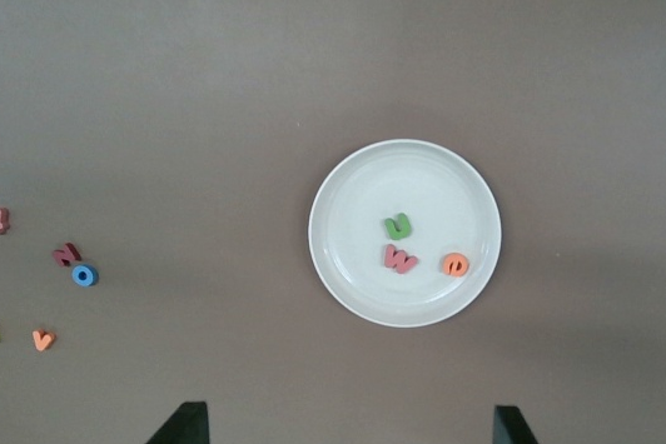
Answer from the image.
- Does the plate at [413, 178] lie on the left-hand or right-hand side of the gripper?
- Right
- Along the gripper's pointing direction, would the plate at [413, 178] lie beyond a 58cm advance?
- No
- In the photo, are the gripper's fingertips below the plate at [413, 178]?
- Yes
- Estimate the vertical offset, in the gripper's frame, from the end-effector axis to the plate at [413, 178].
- Up 8.3cm
